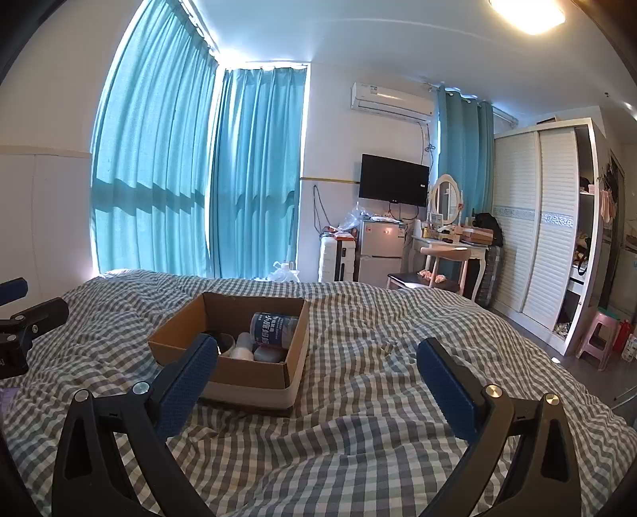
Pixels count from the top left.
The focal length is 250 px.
Q1. From where the camera stands, is the point at (266, 168) or the point at (387, 383) closer?
A1. It looks like the point at (387, 383) is nearer.

Q2. Find the depth of the point at (337, 231).
A2. 219 cm, roughly.

Q3. Give an estimate of the distance between the point at (337, 231) and the point at (266, 168).
A3. That's roughly 97 cm.

Q4. What's the depth to the point at (222, 216)?
A4. 235 cm, roughly.

Q5. Determine whether the point at (237, 347) is located at a distance greater than 25 cm from the camera.
A5. yes

Q6. Work out how far the point at (339, 190) is from the camera's viewpoint.
A6. I'd estimate 231 cm.

Q7. What's the range from the camera to the point at (526, 273)?
A7. Around 184 cm.

Q8. Distance, the point at (222, 216) to the point at (339, 190)?
A8. That's roughly 120 cm.

